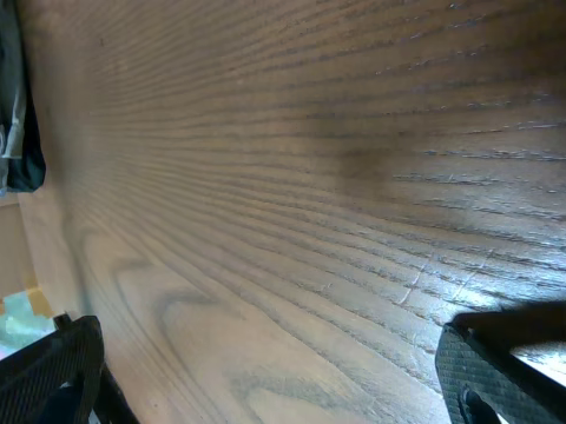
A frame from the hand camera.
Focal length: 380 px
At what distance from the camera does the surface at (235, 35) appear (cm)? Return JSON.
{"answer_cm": 13.6}
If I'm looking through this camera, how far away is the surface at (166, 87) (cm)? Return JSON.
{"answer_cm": 18.5}
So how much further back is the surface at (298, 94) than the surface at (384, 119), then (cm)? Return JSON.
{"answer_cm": 2.1}
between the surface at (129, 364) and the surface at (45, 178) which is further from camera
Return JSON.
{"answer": "surface at (45, 178)"}
